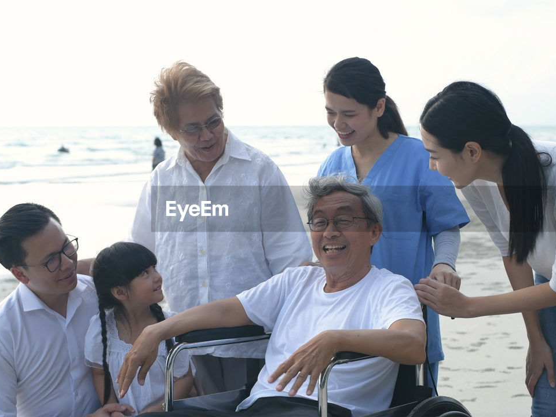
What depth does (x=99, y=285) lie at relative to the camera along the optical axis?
7.49 ft

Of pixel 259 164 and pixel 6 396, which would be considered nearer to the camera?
pixel 6 396

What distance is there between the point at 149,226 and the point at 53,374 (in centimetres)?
65

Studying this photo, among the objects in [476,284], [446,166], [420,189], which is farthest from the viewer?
[476,284]

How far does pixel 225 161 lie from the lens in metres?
2.44

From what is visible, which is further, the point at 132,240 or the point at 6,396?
the point at 132,240

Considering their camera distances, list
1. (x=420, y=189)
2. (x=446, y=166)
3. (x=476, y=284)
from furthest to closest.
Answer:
(x=476, y=284) > (x=420, y=189) > (x=446, y=166)

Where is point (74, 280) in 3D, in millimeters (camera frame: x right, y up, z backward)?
(-651, -229, -2183)

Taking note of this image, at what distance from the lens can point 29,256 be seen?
2104mm

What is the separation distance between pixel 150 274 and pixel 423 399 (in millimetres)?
958

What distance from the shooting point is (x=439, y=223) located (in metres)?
2.26

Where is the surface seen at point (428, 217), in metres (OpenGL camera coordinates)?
(0.50, -0.03, -2.28)

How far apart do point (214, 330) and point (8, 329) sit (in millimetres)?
629

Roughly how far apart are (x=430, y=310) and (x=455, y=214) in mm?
339

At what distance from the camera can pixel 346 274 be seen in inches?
87.6

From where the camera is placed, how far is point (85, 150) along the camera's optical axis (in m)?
26.5

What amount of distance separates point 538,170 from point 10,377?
1.65m

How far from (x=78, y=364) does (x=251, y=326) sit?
0.58 m

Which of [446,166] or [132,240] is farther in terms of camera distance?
[132,240]

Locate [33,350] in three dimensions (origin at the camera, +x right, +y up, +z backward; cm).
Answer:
(-76, -44, -213)

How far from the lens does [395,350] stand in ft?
6.14

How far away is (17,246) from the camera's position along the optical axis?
2.10 meters

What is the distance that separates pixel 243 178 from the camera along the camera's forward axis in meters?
2.44
